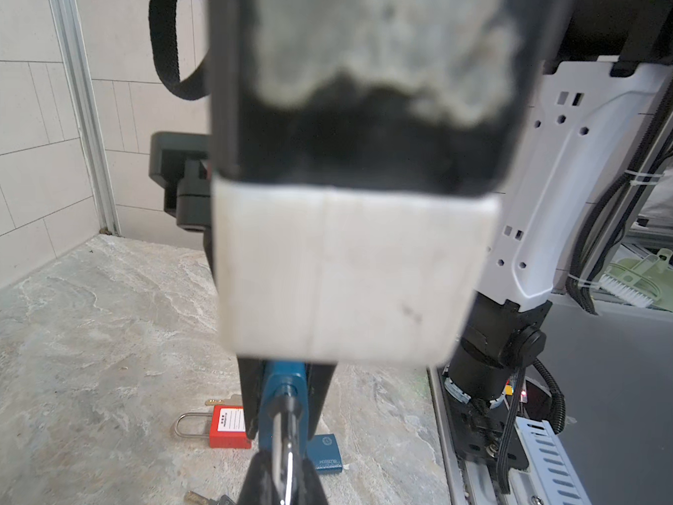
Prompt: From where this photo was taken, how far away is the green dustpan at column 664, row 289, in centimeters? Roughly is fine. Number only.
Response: 77

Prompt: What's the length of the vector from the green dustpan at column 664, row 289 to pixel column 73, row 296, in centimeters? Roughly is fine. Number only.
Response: 111

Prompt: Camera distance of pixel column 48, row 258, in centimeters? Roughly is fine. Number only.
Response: 61

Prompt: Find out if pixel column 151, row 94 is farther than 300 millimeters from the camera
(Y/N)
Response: Y

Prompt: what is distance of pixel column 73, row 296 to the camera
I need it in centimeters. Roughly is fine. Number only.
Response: 51

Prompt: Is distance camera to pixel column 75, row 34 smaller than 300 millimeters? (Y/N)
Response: N

